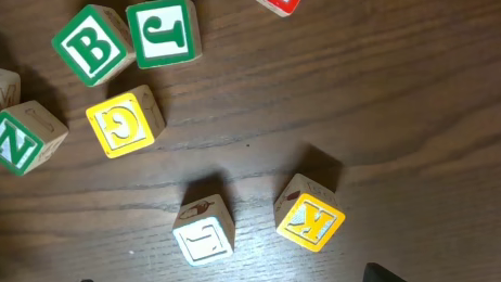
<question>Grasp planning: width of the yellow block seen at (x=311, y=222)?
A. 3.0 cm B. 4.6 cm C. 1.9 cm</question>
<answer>A</answer>
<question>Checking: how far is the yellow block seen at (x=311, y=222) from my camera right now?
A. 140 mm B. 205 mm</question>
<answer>B</answer>
